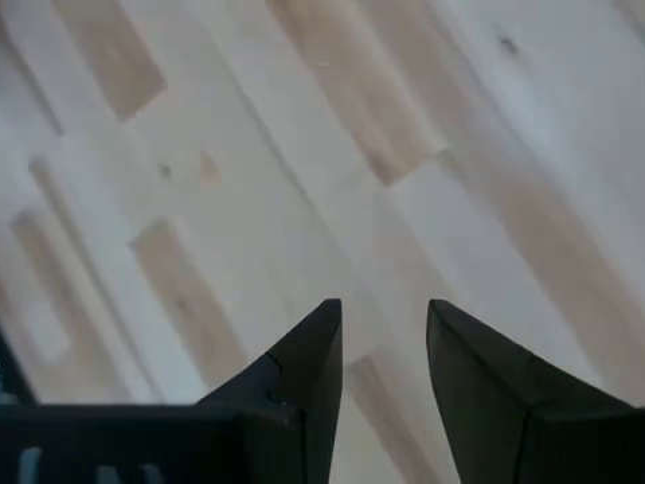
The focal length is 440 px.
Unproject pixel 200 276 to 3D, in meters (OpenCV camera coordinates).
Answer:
(-0.084, 0.024, 0.304)

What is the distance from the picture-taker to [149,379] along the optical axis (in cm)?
32.1

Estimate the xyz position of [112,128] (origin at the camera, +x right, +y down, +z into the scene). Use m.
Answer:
(-0.152, -0.082, 0.321)

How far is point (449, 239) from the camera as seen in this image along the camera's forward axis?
25.0cm

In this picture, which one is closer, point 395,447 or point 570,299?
point 570,299

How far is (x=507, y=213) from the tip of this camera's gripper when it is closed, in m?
0.16

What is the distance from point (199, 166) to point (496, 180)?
0.19 m

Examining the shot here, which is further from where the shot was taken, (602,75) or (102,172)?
(102,172)

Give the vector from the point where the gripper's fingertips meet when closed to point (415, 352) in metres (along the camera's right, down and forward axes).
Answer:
(0.040, 0.048, 0.150)

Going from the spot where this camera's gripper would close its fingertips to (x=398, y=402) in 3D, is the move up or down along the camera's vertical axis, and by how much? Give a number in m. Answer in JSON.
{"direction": "down", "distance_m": 0.080}

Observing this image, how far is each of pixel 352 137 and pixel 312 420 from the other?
22.4 cm

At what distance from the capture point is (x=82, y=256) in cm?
33.4

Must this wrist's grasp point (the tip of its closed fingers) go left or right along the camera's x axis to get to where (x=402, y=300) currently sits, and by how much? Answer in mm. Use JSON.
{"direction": "right", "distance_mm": 32}

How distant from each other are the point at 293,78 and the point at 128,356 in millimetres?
232

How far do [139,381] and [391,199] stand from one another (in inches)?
8.96

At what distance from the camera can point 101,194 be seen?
1.071 ft

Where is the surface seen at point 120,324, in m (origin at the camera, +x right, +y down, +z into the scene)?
(-0.149, 0.061, 0.328)

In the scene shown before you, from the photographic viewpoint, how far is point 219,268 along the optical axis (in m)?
0.30

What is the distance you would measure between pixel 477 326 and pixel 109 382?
0.33 meters

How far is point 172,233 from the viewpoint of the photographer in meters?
0.31

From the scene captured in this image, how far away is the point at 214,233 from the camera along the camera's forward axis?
0.30 meters

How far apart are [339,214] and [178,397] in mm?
177

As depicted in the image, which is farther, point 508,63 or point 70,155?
point 70,155

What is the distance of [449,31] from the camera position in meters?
0.25

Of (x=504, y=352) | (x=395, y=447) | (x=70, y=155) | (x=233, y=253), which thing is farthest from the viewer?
(x=70, y=155)

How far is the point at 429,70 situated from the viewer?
25.1 centimetres

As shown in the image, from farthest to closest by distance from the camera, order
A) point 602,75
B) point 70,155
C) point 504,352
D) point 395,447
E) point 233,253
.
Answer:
point 70,155, point 233,253, point 395,447, point 602,75, point 504,352
